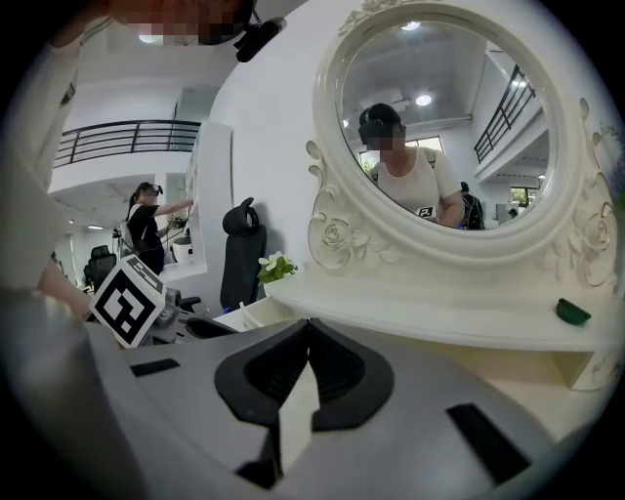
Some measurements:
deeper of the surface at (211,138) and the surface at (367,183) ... The surface at (211,138)
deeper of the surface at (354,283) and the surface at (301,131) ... The surface at (301,131)
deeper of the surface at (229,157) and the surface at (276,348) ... The surface at (229,157)
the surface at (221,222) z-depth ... 95.2 centimetres
